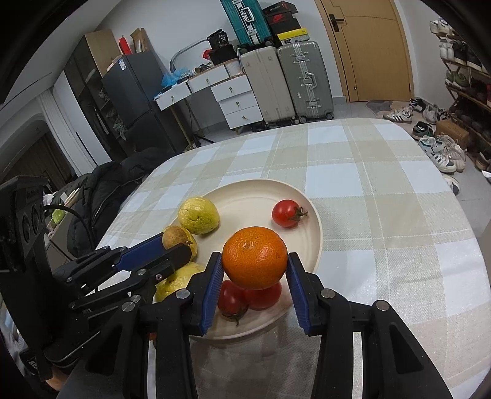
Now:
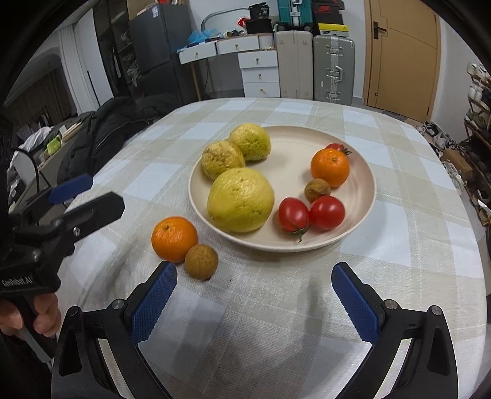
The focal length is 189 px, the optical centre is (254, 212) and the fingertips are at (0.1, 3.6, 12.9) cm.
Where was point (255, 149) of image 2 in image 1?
[200, 225]
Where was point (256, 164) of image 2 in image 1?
[209, 236]
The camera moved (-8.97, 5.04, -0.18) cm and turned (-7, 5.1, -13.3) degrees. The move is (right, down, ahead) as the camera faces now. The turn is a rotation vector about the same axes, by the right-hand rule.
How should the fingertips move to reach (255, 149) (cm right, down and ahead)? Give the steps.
Match in image 1: (200, 225)
Lens distortion: small
With the camera's turn undone = (200, 225) rotated by (7, -5.1, 13.3) degrees = (182, 187)
Shift in x = 182 − 255 = -73 px
Pixels from centre = 182 − 254 = -72 px
Depth = (focal length × move right − pixels from centre × move ahead) / shift = (189 × (-8.97) − (-72) × (-0.18)) / (-73) = (-1695.33 − 12.96) / (-73) = -1708.29 / (-73) = 23.4 cm
Right of the camera ≈ 0.2 cm
Down from the camera ≈ -8.2 cm
Offset = (right, down, depth) − fingertips = (0.2, -8.2, 23.4) − (0.1, 3.6, 12.9) = (0.1, -11.8, 10.5) cm
Between the fingers? no
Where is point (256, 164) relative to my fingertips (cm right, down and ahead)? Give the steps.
Match in image 1: (209, 236)
Lens distortion: small
With the camera's turn undone = (209, 236) rotated by (7, -5.1, 13.3) degrees = (189, 200)
Shift in x = 189 − 256 = -67 px
Pixels from centre = 189 − 254 = -65 px
Depth = (focal length × move right − pixels from centre × move ahead) / shift = (189 × (-8.97) − (-65) × (-0.18)) / (-67) = (-1695.33 − 11.7) / (-67) = -1707.03 / (-67) = 25.5 cm
Right of the camera = (x − centre x) × depth / focal length = (256 − 254) × 25.5 / 189 = 0.3 cm
Down from the camera = (y − centre y) × depth / focal length = (164 − 212) × 25.5 / 189 = -6.5 cm
Offset = (right, down, depth) − fingertips = (0.3, -6.5, 25.5) − (0.1, 3.6, 12.9) = (0.2, -10.1, 12.6) cm
Between the fingers? no
